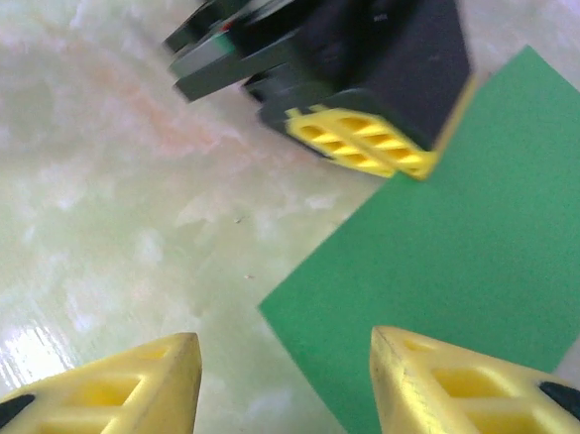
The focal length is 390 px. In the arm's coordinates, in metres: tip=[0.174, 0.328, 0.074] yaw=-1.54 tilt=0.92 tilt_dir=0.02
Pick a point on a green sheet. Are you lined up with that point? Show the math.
Green sheet: at (471, 258)
Spot straight below the gripper: (283, 367)
Error right in the picture ~ 0.077 m
Error up in the picture ~ 0.039 m
Picture right, in the arm's axes = (cos(yaw), sin(yaw)) = (cos(-1.54), sin(-1.54)) = (0.031, -1.000)
Picture up, in the arm's axes = (-sin(yaw), cos(yaw)) = (1.000, 0.031)
Move = error right * picture right + error up * picture up = 0.077 * (0.031, -1.000) + 0.039 * (1.000, 0.031) = (0.041, -0.076) m
New position = tip + move = (0.174, 0.328) + (0.041, -0.076) = (0.215, 0.252) m
Distance to move = sqrt(0.041**2 + (-0.076)**2) = 0.086 m
Lined up (within 0.02 m)? 0.086 >= 0.02, so no
